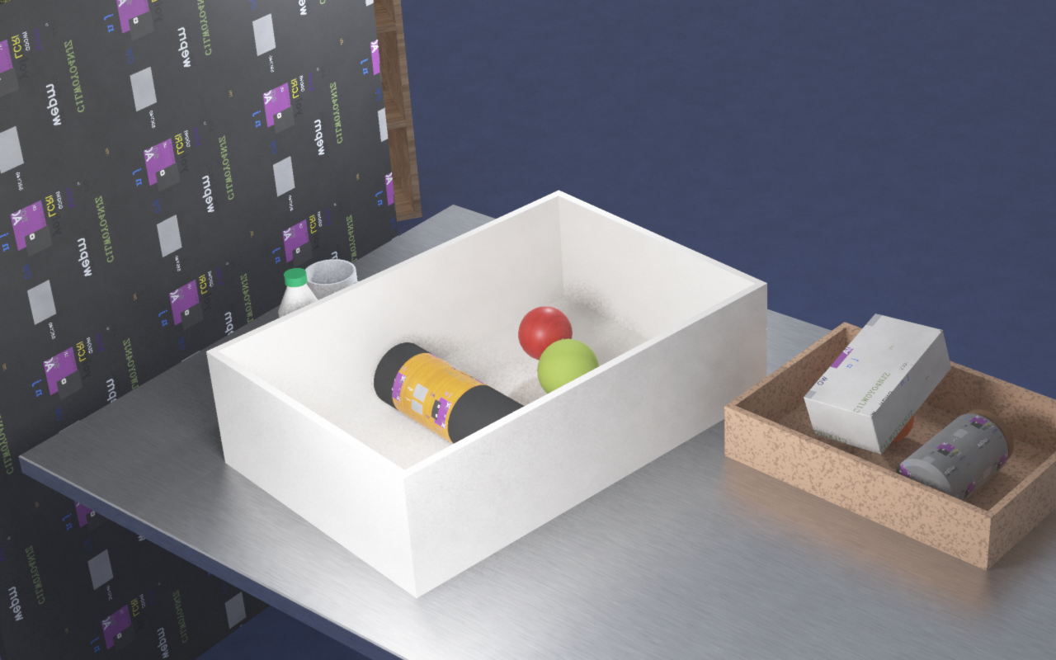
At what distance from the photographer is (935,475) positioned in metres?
2.241

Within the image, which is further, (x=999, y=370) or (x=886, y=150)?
(x=886, y=150)

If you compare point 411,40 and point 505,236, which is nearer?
point 505,236

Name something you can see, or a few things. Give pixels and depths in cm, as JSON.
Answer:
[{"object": "box", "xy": [878, 383], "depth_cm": 233.2}]

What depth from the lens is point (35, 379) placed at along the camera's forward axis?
106.47 inches

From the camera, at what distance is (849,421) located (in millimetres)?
2324

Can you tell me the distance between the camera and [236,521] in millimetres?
2372

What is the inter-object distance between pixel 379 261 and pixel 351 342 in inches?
16.14

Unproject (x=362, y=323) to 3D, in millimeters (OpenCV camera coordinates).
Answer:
(-221, -8, 2548)

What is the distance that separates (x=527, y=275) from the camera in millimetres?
2731

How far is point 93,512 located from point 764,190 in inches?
82.70

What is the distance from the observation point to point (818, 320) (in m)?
3.953

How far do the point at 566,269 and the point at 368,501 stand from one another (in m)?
0.665

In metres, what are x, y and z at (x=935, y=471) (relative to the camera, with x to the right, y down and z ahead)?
(0.479, 0.166, 2.242)

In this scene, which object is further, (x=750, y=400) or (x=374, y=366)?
(x=374, y=366)

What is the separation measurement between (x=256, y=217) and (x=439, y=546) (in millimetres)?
911

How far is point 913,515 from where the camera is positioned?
2.244 m

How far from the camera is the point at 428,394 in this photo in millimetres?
2458
